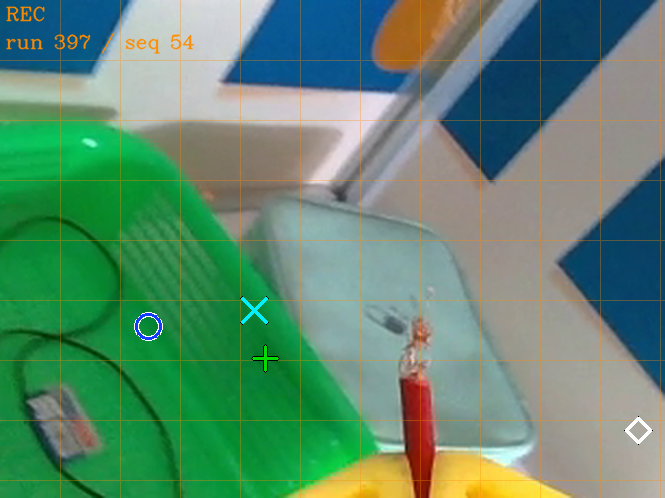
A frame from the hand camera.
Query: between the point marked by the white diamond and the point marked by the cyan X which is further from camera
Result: point marked by the white diamond
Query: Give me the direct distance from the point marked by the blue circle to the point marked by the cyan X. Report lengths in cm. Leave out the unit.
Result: 9.5
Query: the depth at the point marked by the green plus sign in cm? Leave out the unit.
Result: 63.1
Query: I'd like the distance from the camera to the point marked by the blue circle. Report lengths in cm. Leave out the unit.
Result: 67.7
